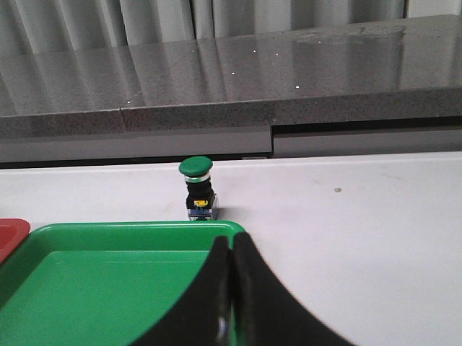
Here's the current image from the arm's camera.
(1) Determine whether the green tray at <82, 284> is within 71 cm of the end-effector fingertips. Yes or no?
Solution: Yes.
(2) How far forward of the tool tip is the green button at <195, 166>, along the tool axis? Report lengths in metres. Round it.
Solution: 0.27 m.
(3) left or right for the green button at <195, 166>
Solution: Left.
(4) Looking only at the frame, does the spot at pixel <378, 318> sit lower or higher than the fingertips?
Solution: Lower.
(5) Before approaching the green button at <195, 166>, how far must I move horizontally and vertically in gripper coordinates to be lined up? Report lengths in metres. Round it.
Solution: Left by 0.04 m; down by 0.07 m.
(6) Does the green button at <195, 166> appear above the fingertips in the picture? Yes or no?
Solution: Yes.
